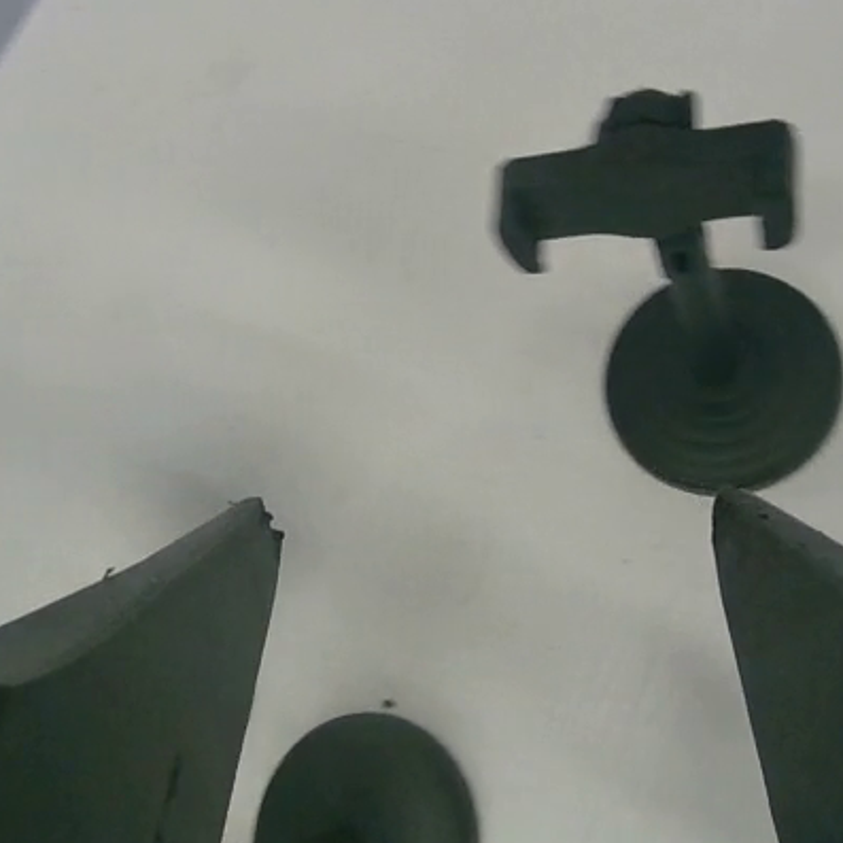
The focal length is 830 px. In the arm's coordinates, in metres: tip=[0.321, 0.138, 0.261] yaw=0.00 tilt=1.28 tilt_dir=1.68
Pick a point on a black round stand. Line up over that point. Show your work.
Black round stand: at (364, 829)
Going straight down, the gripper lands at: (680, 651)
Error right in the picture: about -0.142 m
Error up in the picture: about -0.075 m
Picture right, in the arm's axes = (cos(yaw), sin(yaw)) = (cos(0.00), sin(0.00)) = (1.000, 0.000)
Picture up, in the arm's axes = (-sin(yaw), cos(yaw)) = (0.000, 1.000)
Move = error right * picture right + error up * picture up = -0.142 * (1.000, 0.000) + (-0.075) * (0.000, 1.000) = (-0.142, -0.075) m
New position = tip + move = (0.321, 0.138) + (-0.142, -0.075) = (0.179, 0.063) m
Distance to move = sqrt((-0.142)^2 + (-0.075)^2) = 0.161 m
Lined up already (within 0.02 m)? 0.161 >= 0.02, so no
